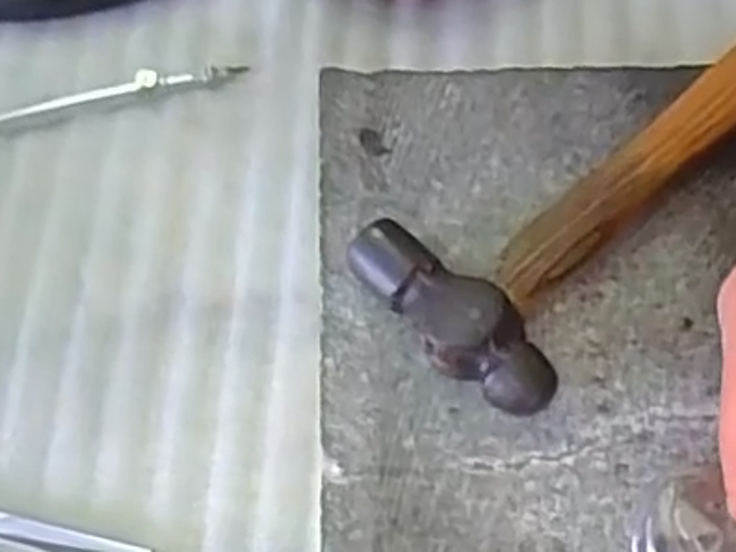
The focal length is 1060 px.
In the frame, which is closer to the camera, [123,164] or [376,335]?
[376,335]

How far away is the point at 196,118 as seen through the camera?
1.297 feet

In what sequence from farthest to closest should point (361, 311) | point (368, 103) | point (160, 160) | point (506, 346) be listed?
point (160, 160)
point (368, 103)
point (361, 311)
point (506, 346)

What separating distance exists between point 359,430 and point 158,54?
195 mm

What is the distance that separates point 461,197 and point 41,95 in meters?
0.182

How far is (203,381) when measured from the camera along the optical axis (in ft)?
1.132

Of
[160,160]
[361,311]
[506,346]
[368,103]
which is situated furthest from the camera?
[160,160]

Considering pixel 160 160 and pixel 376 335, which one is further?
pixel 160 160

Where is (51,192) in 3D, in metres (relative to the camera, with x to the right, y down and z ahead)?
(-0.111, -0.029, 0.385)

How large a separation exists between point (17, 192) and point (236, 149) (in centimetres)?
7.8

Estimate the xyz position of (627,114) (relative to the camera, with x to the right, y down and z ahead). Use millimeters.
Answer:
(77, -48, 310)

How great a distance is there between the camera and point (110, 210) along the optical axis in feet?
1.248

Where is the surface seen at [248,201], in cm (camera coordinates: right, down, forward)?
(-4.1, -2.6, 37.7)

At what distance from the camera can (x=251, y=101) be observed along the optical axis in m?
0.396

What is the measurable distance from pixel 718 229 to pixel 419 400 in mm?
97

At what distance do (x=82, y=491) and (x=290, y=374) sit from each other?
0.073 meters

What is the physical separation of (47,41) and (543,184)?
21.1cm

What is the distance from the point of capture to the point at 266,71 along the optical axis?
15.86 inches

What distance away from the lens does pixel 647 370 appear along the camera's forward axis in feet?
0.897

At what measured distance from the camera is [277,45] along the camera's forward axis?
16.04 inches

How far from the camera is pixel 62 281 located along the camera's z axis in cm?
36.7

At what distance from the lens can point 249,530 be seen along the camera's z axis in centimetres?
32.0

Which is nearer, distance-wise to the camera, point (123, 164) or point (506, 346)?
point (506, 346)
